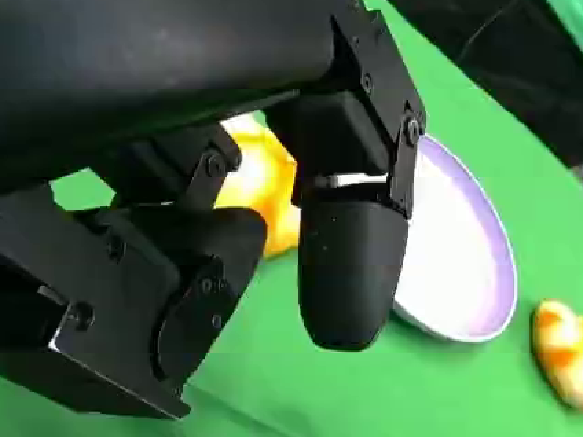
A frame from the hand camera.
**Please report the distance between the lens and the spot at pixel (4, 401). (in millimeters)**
I'd say 228 mm.

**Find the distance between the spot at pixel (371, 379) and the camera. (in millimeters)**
About 341 mm.

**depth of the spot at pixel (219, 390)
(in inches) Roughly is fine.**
The spot at pixel (219, 390) sits about 11 in away.

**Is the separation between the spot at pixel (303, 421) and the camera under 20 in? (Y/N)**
Y

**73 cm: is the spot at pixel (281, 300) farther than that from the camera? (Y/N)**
N

